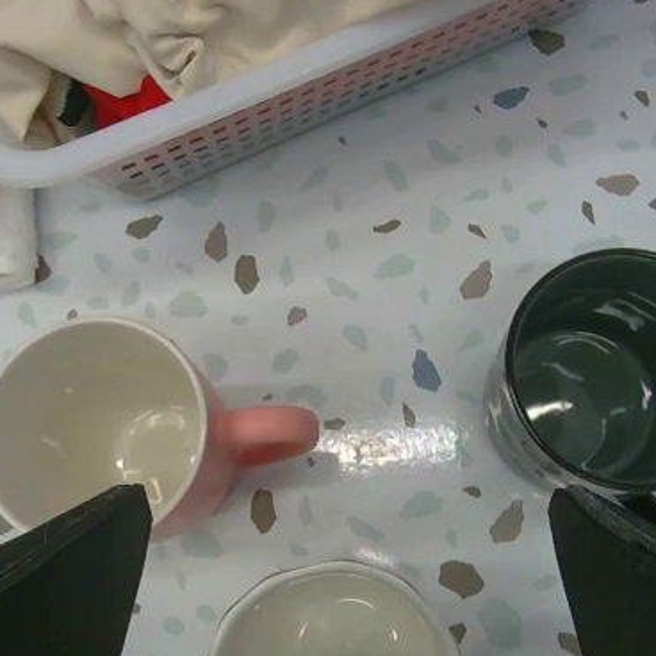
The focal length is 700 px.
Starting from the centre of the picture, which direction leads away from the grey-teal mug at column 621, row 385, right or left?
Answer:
left
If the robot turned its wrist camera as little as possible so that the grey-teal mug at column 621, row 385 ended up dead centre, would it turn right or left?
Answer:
right
